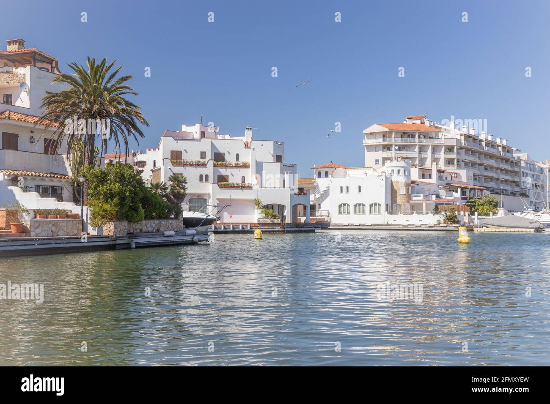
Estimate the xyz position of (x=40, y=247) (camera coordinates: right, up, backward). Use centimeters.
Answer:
(-1413, -272, -3005)

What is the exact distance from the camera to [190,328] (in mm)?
11352

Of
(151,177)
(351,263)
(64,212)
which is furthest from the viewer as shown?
(151,177)

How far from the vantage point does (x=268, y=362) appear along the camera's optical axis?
340 inches

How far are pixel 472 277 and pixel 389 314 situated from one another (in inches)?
399

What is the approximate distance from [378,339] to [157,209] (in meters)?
37.6

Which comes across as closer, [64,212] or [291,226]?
[64,212]

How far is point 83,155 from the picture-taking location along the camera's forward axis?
40.1 meters

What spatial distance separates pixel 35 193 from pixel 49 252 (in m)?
7.81

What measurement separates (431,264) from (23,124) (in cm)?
3449

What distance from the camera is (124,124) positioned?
39875mm

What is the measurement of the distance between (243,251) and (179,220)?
14.6 meters

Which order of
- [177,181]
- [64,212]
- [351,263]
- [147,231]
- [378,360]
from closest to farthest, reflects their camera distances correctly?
[378,360], [351,263], [64,212], [147,231], [177,181]

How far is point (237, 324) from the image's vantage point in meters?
11.7

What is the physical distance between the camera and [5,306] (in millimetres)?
13992

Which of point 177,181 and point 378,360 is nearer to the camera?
point 378,360

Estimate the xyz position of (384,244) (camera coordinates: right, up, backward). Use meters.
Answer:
(10.30, -3.96, -46.88)

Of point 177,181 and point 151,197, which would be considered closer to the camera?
point 151,197

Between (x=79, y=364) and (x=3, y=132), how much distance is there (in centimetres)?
3850

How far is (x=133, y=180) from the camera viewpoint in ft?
126

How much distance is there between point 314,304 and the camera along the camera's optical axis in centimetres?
1457

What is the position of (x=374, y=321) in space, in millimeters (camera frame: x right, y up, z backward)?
(2430, -2914, -12141)

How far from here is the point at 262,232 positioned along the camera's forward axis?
68000 millimetres
